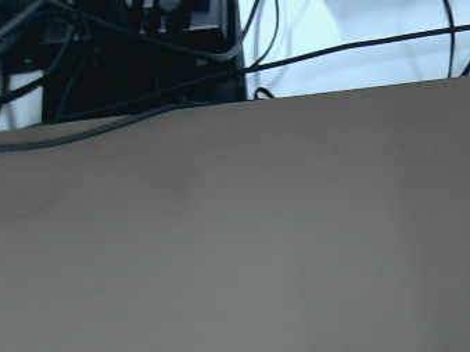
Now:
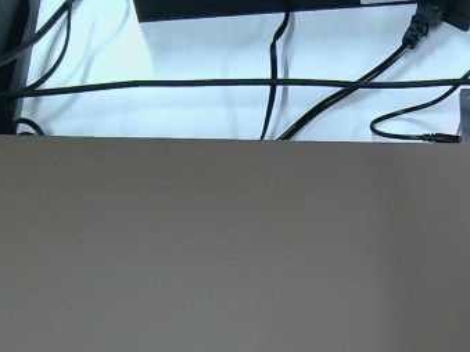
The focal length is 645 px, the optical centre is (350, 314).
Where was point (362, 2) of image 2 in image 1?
out of view
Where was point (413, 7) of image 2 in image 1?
out of view
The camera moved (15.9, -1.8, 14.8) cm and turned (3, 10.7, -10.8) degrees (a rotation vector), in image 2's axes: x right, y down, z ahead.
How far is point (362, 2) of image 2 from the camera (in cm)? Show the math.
Same point in image 1: out of view, so can't triangulate
Estimated depth ≈ 43.4 cm
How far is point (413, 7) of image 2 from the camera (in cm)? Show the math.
Same point in image 1: out of view, so can't triangulate
Estimated depth ≈ 44.1 cm
